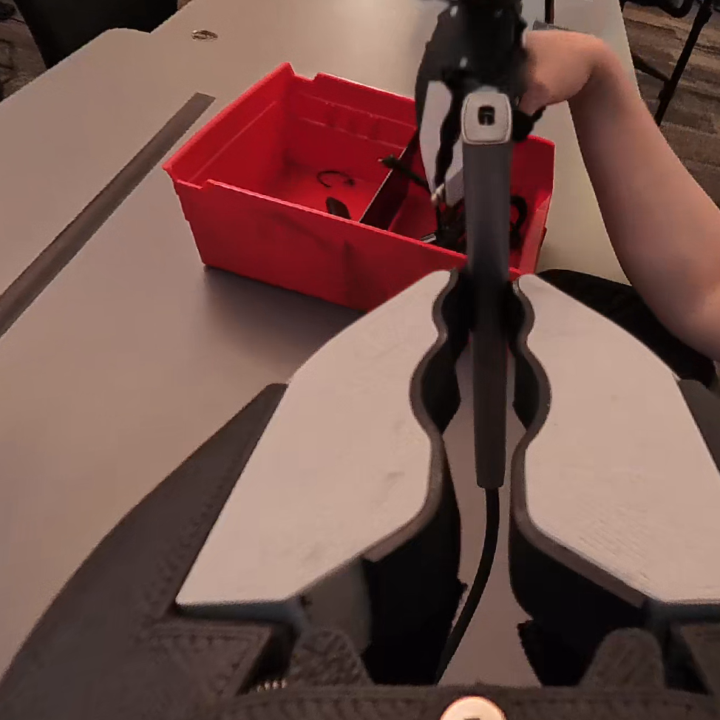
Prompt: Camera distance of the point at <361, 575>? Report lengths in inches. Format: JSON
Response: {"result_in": 3}

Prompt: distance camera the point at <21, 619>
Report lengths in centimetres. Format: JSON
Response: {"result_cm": 38}

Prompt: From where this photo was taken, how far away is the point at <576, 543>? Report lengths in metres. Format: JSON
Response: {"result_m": 0.07}

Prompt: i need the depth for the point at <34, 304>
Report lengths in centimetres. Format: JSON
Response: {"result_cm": 52}

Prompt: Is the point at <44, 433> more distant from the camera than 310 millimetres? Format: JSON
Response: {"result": true}

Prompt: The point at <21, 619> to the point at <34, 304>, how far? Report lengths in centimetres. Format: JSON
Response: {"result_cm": 24}

